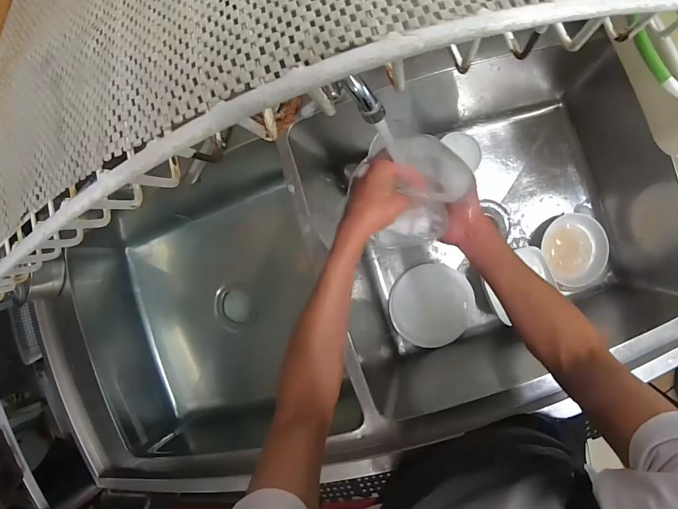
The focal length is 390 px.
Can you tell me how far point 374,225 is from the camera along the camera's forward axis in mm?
449

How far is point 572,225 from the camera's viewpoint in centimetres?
80.5

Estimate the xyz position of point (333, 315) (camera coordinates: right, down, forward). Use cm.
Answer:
(-0.8, 6.9, 43.4)

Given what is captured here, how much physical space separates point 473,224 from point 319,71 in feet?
1.49

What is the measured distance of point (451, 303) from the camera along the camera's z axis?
0.87 m

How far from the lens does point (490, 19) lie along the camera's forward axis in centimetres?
7.9

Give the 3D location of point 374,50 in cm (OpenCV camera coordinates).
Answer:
(0.7, -5.0, 8.6)

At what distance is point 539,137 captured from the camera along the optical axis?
0.84 meters

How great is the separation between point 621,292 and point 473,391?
0.48 m

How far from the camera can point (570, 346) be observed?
0.36 m

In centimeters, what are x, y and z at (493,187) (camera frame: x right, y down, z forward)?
(38.2, -16.9, 89.6)

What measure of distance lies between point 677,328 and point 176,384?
1.10 metres

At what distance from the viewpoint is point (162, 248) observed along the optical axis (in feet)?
2.89

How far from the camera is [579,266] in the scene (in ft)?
2.63

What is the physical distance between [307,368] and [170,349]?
612 mm

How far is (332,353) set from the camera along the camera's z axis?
431 mm

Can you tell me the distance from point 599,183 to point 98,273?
1378 millimetres

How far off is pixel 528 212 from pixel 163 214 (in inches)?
35.37
